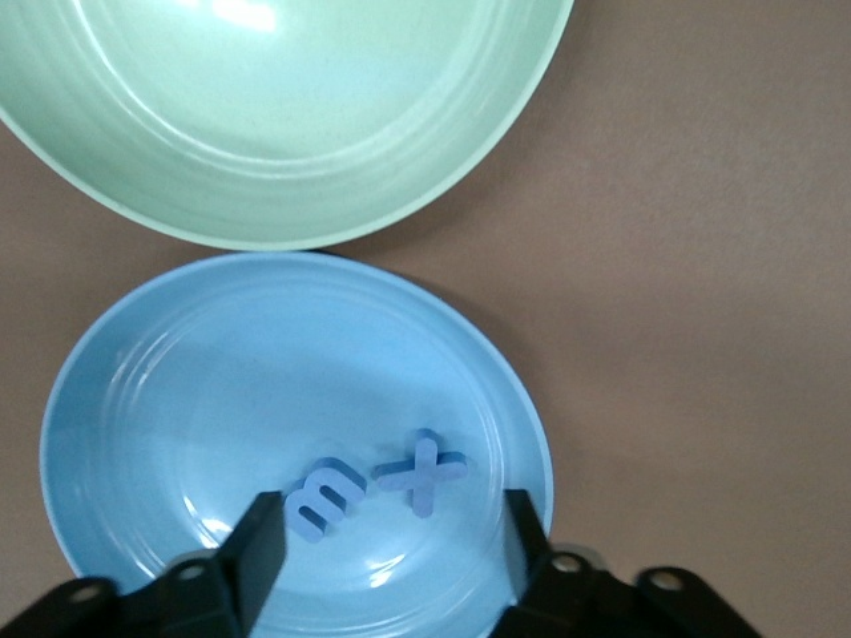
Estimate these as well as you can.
[request] which way vertically in the image should the gripper go to move toward the mint green plate seen at (x=255, y=125), down or up?
1. down
2. up
[reply] 2
[request] Which vertical direction in the image leads the gripper away from the blue plate seen at (x=246, y=368)?
1. down
2. up
[reply] 1
[request] left or right: gripper position relative to the mint green plate seen at (x=255, y=125) in the image?
1. left
2. right
[reply] 2
[request] Which direction should the gripper move sideways to give the blue plate seen at (x=246, y=368) a wide berth?
1. right
2. left
[reply] 1
